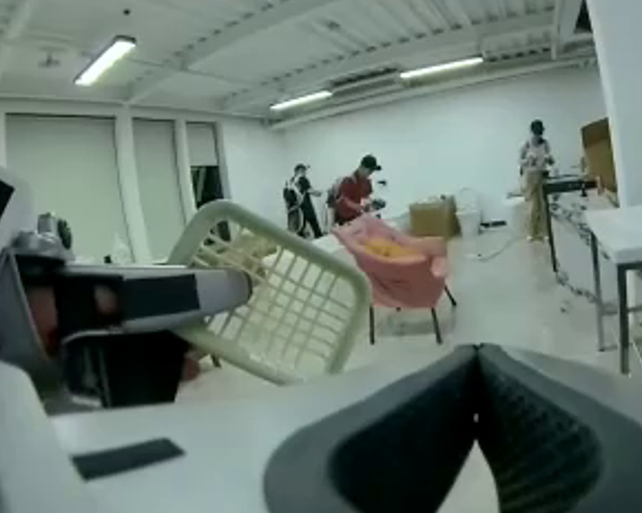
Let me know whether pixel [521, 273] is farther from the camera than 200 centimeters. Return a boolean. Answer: True
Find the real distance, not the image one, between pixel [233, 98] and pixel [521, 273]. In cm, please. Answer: 492.7 centimeters.
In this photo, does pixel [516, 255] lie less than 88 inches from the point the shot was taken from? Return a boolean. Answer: False
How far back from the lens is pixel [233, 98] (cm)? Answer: 528.6 centimeters.
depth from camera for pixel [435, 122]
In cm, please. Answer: 445.6 centimeters.
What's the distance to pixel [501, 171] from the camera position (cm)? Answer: 412.7 centimeters.
